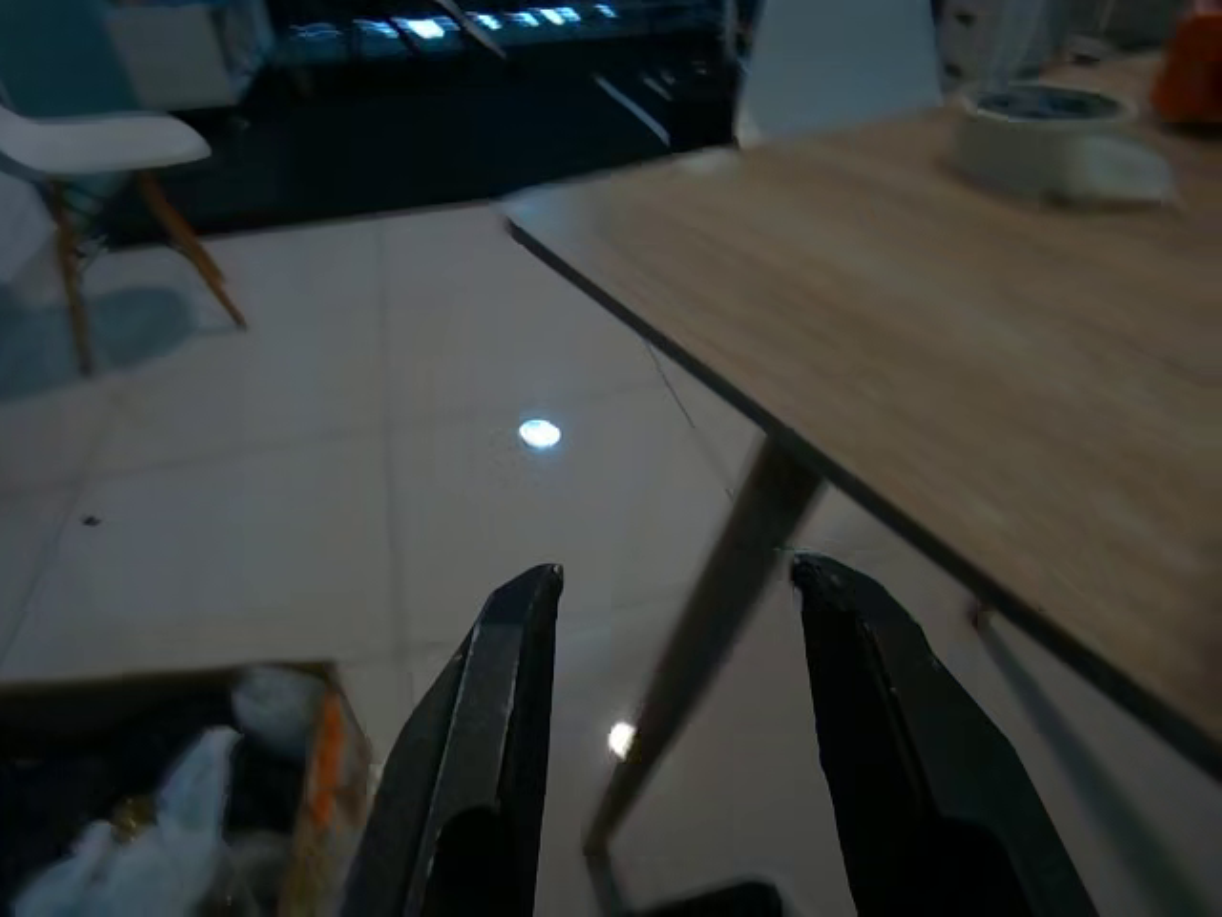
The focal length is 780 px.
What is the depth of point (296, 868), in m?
0.656
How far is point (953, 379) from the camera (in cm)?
25.1
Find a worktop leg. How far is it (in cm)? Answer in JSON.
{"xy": [778, 491], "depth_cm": 43.1}
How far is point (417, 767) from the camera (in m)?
0.071
